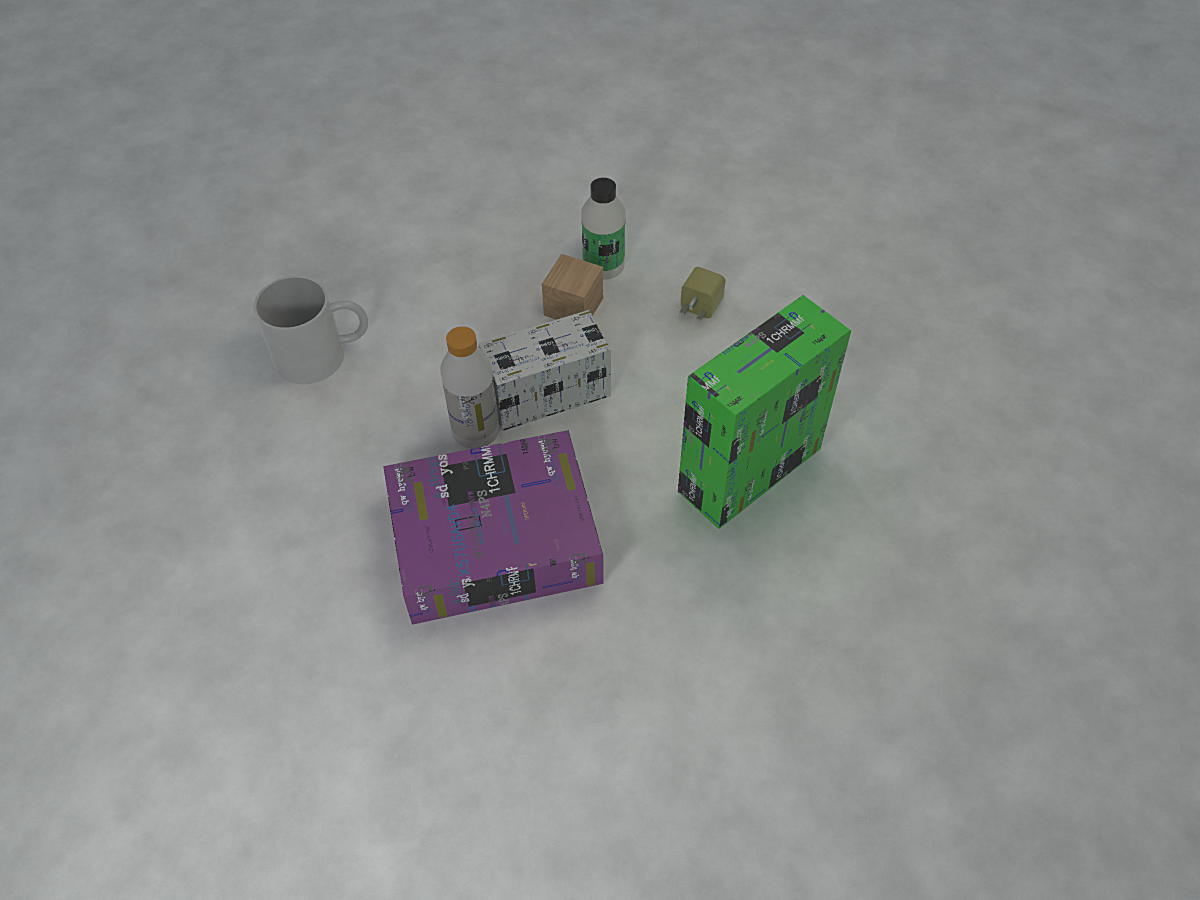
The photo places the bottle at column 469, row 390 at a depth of 1.152 m.
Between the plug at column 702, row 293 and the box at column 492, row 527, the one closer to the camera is the box.
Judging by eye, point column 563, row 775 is 1.019 m from the camera.
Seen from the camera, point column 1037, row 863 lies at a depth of 0.971 m.
